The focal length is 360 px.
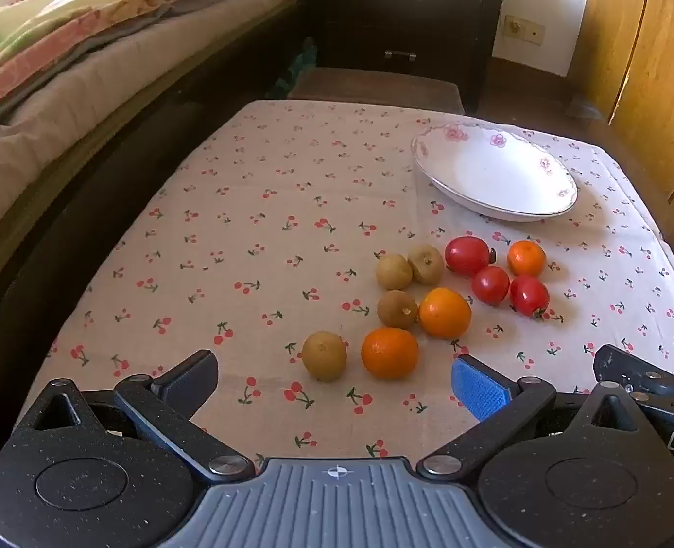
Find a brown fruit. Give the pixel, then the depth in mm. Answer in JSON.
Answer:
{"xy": [324, 356], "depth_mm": 209}

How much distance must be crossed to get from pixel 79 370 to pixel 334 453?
0.183m

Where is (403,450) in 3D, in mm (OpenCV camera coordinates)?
(38, 102, 190)

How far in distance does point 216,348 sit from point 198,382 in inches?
4.46

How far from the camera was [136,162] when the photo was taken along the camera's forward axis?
1.077ft

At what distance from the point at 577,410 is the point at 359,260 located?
0.225m

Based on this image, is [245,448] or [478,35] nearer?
[245,448]

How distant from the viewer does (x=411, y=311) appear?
235mm

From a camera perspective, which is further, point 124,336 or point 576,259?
point 576,259

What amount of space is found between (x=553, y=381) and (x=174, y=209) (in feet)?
1.157

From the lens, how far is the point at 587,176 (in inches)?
15.66

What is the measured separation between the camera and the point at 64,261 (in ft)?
0.808

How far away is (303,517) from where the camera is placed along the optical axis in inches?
1.85

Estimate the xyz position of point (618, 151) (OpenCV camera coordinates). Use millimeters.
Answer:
(900, -391, 856)

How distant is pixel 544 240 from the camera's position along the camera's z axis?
311mm

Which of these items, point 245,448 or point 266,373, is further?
point 266,373

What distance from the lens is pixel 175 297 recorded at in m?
0.253

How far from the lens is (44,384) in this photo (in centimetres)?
19.0
